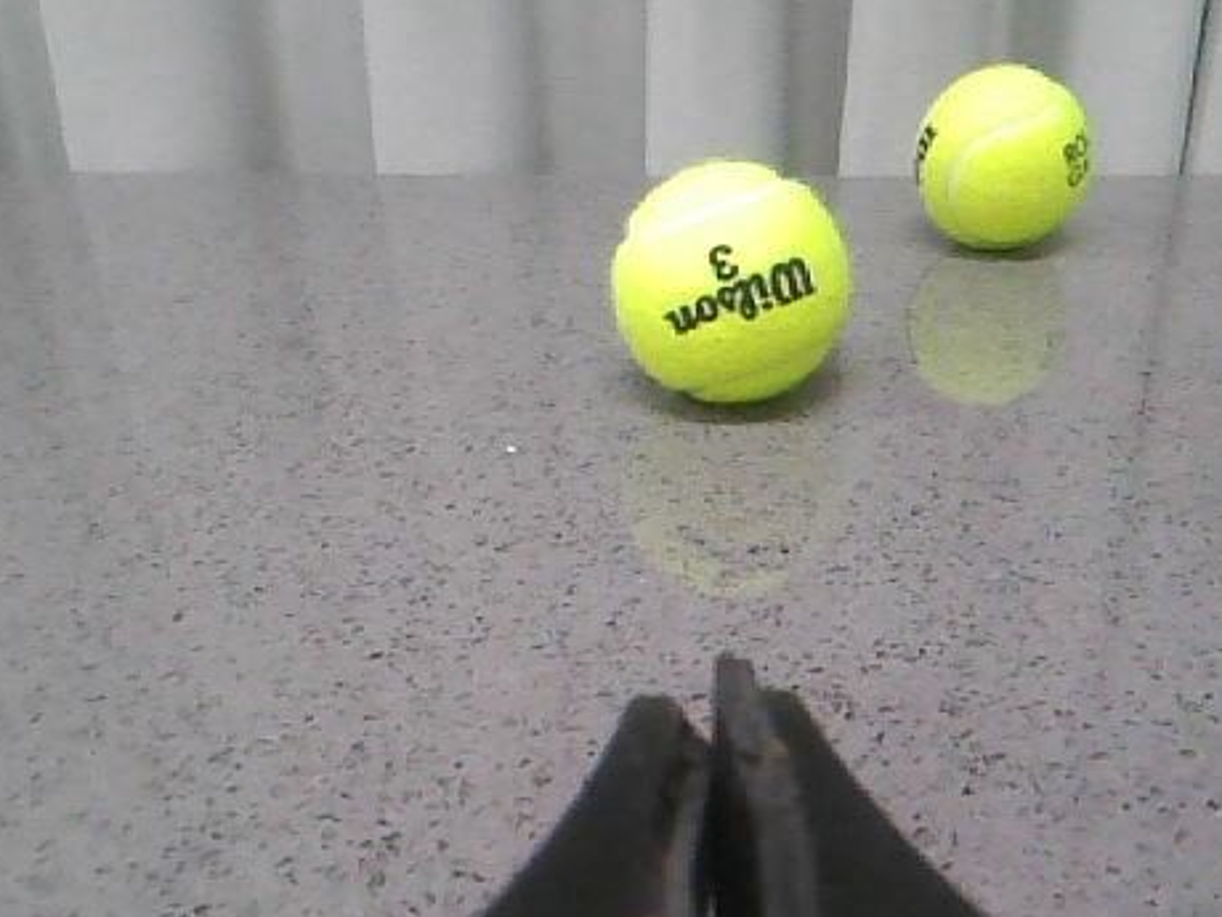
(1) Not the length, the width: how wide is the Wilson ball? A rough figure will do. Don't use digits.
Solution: sixty-eight millimetres
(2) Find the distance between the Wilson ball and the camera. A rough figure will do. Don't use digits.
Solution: three hundred fifty-five millimetres
